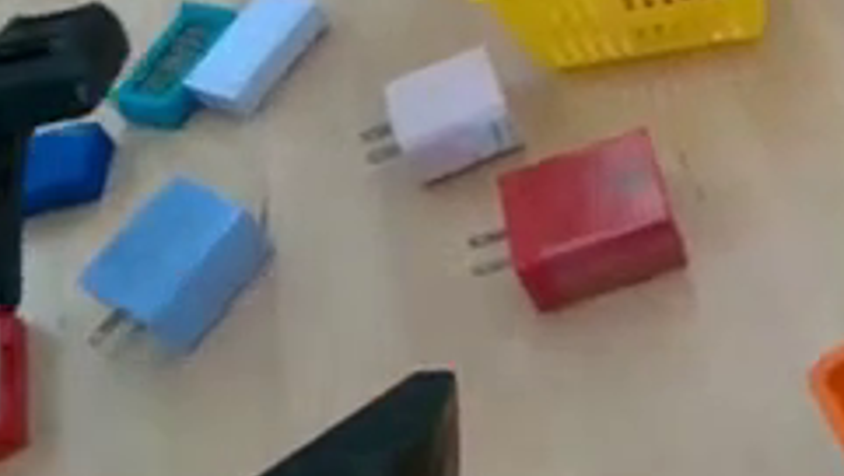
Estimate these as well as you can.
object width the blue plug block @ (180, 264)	5.5 cm.
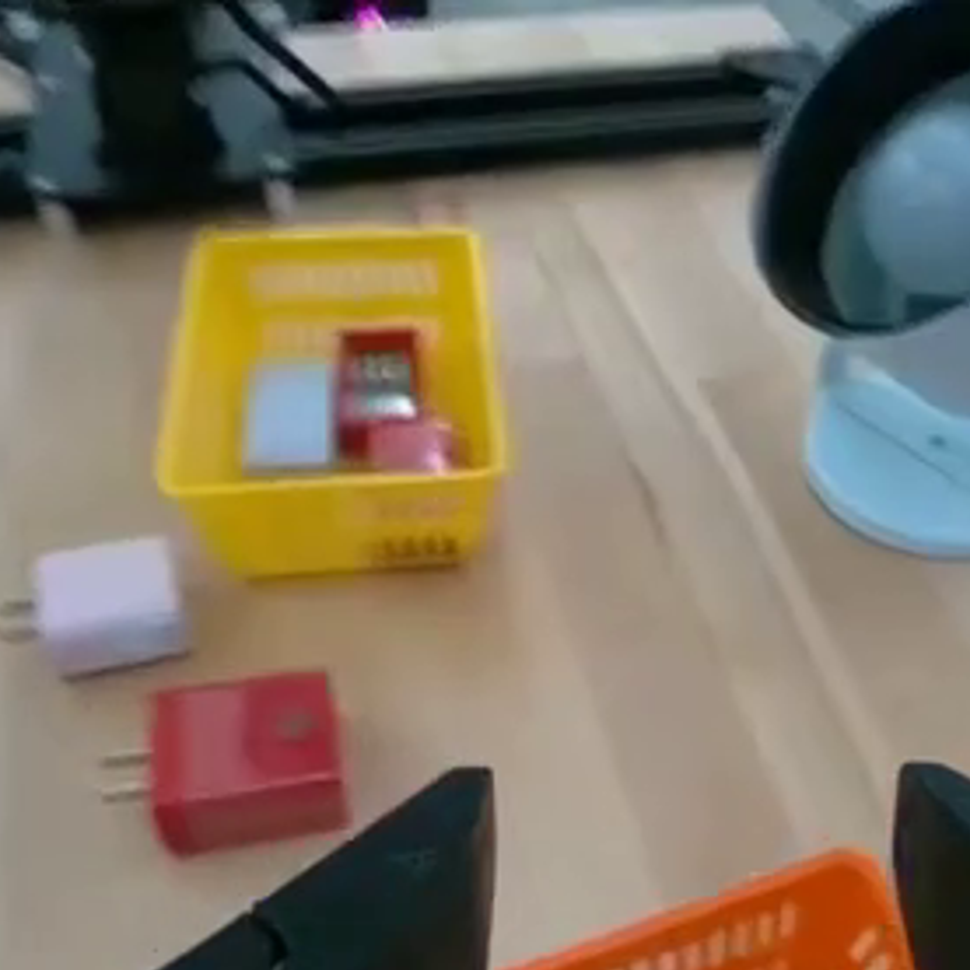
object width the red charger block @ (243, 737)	5.3 cm.
